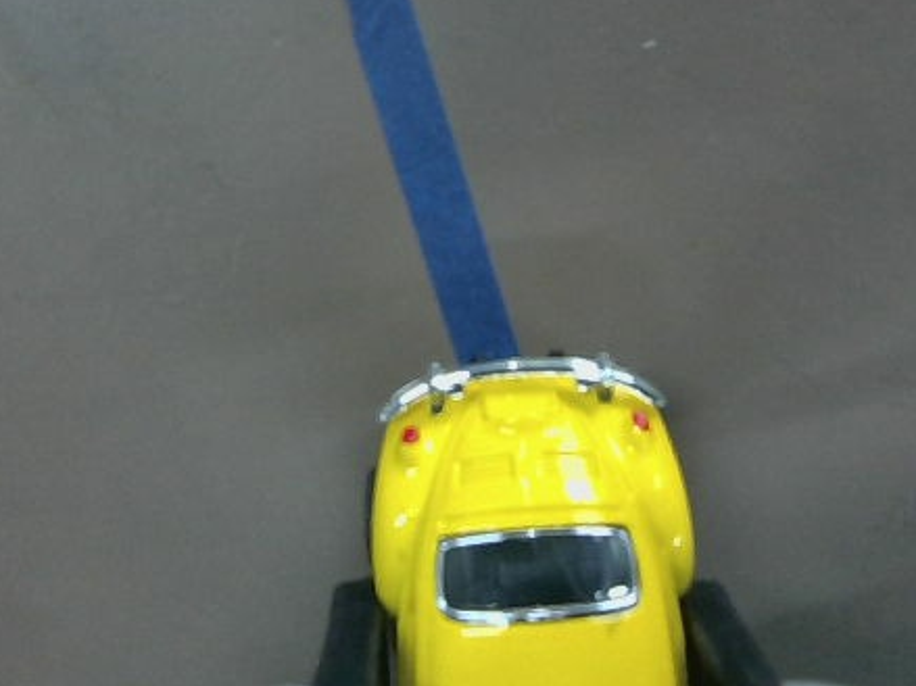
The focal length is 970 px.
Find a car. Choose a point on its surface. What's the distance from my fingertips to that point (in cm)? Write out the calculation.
Where the fingertips would meet: pixel (528, 637), depth ≈ 16.0 cm
Car: pixel (533, 528), depth ≈ 13.2 cm
Forward = object depth - fingertip depth = 13.2 - 16.0 = -2.8 cm
Right of the fingertips ≈ -0.1 cm
Down from the fingertips ≈ -2.5 cm
Total distance = √(forward² + right² + down²) = √((-2.8)² + (-0.1)² + (-2.5)²) = 3.8 cm
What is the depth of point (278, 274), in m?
0.158
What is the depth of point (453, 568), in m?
0.131
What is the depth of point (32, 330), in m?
0.160
